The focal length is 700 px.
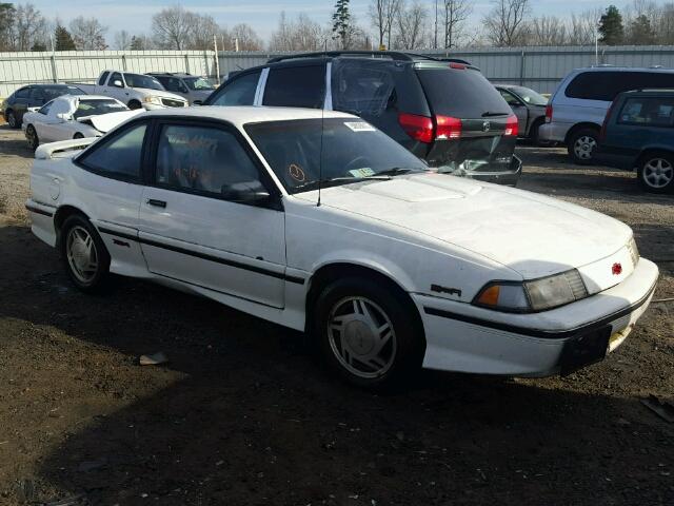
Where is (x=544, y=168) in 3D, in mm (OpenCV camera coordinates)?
(3987, -1625, 13508)

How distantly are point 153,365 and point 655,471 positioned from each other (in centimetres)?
280

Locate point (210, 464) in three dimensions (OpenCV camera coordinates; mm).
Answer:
(-577, 960, 3203)

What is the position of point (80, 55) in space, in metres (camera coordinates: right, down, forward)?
(-13.36, -10.29, 36.72)

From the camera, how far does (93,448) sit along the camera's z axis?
3.35 m

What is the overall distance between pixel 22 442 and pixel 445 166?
16.0 ft

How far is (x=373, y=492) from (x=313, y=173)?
6.90ft

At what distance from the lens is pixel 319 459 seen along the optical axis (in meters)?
3.24

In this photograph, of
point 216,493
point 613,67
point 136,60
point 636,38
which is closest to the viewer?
point 216,493

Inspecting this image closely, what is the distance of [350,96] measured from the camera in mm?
7598

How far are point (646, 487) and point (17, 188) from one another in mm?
10229

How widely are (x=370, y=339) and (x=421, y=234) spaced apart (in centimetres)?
64

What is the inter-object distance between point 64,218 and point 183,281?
1.57m

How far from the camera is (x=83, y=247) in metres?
5.47

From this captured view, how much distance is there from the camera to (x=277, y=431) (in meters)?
3.50

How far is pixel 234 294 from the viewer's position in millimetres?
4430

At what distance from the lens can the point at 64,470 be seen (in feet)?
10.4

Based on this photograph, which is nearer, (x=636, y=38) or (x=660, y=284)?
(x=660, y=284)

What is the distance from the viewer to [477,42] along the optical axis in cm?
6091

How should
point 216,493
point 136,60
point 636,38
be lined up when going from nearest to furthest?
point 216,493
point 136,60
point 636,38

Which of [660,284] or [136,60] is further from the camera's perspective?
[136,60]

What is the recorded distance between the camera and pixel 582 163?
14031mm

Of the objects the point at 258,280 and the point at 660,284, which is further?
the point at 660,284
